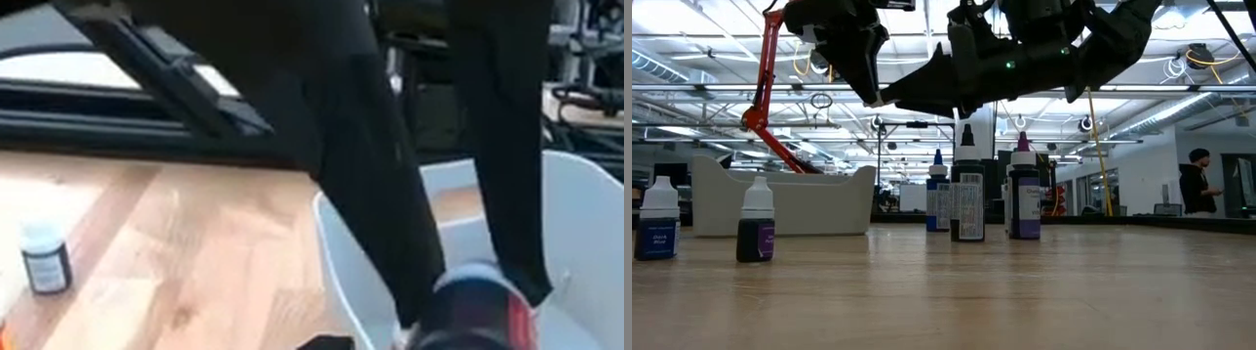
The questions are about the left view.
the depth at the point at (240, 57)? 11.5 cm
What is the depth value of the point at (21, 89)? 54.7 cm
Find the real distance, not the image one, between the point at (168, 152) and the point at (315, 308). 17.8 cm
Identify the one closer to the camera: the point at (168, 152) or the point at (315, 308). the point at (315, 308)
